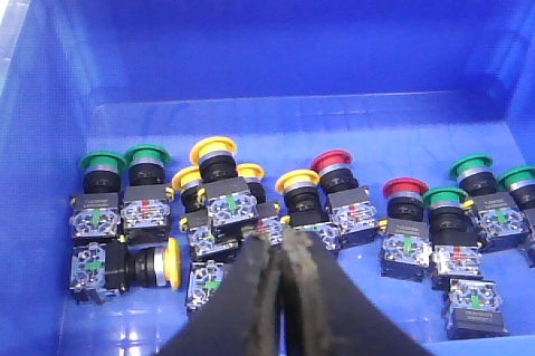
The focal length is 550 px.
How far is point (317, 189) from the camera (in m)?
0.465
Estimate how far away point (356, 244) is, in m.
0.443
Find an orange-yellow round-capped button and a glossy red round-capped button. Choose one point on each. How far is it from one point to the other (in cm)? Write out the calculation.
Orange-yellow round-capped button: pixel (209, 144), depth: about 43.2 cm
Glossy red round-capped button: pixel (403, 183), depth: about 44.9 cm
Gap across the image: about 16.1 cm
Depth gap = 44.9 - 43.2 = 1.7 cm
Distance = sqrt(gap across the image^2 + depth gap^2) = sqrt(16.1^2 + 1.7^2) = 16.2 cm
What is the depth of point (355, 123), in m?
0.526
